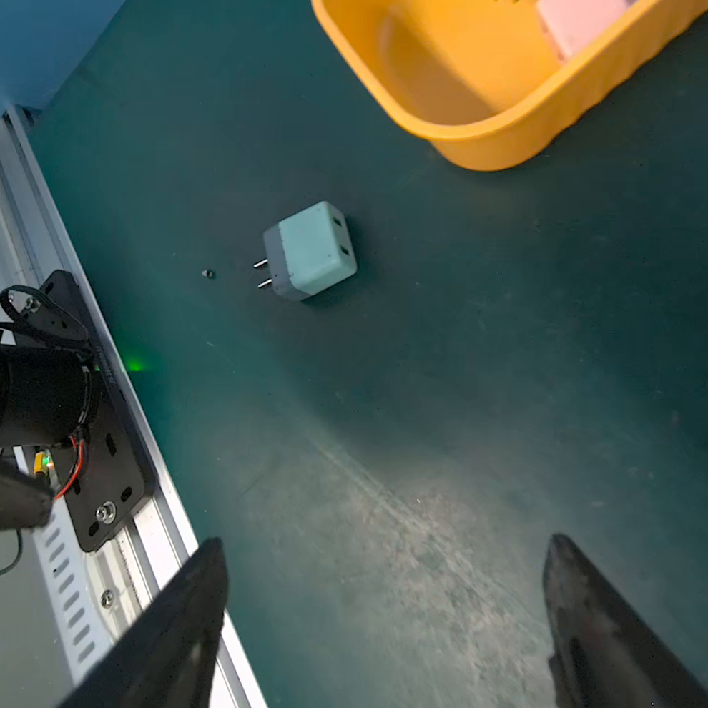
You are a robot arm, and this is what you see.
Operator: How far left or right of the fingertips is the light blue plug at (x=310, y=250)?
A) right: 1.6 inches
B) left: 1.6 inches
Robot: B) left: 1.6 inches
Operator: Along the approach vector, what's the offset from the TCP to the light blue plug at (x=310, y=250)?
A) 27.9 inches
B) 14.6 inches
C) 53.3 inches
D) 7.6 inches
Robot: D) 7.6 inches
